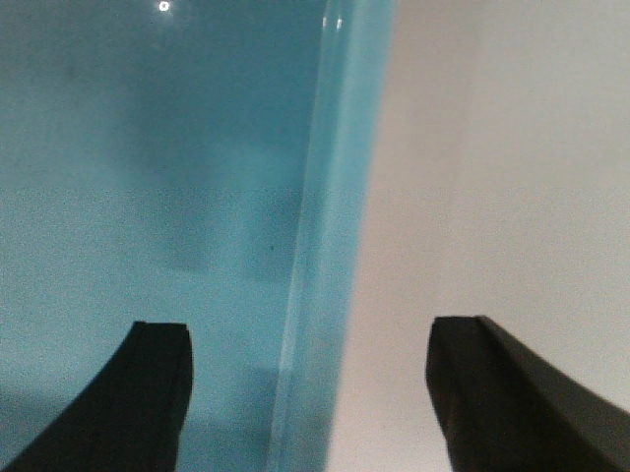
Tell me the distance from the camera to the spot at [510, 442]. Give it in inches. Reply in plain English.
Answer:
About 3.0 inches.
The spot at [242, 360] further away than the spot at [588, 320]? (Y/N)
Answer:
N
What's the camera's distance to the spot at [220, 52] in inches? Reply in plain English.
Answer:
Close to 6.1 inches.
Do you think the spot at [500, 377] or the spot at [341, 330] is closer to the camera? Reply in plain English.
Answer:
It looks like the spot at [500, 377] is nearer.
